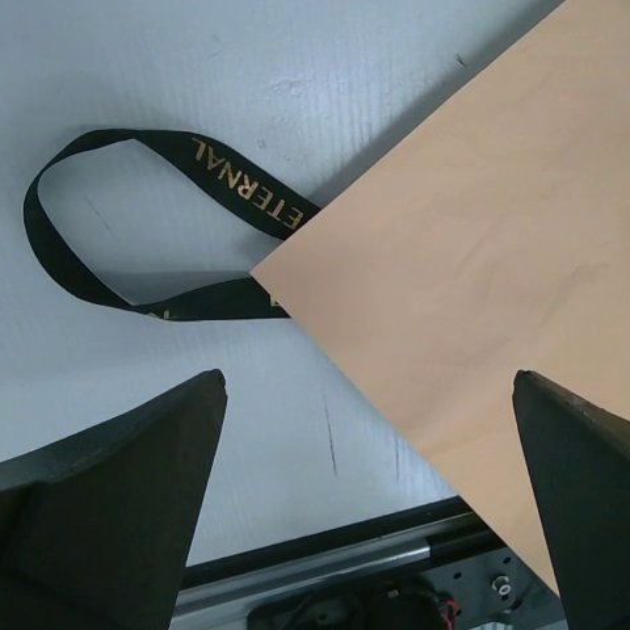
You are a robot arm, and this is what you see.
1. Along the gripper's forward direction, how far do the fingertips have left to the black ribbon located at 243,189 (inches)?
About 4.5 in.
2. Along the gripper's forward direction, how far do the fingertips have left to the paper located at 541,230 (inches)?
About 5.5 in.
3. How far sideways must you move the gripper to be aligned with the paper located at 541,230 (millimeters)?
It comes to 95 mm right.
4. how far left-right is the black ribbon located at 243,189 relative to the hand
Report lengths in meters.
0.058 m left, approximately.
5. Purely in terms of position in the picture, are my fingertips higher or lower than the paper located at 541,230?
In the picture, the fingertips appear lower than the paper located at 541,230.
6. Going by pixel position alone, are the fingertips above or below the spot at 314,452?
The fingertips appear above the spot at 314,452 in the photo.
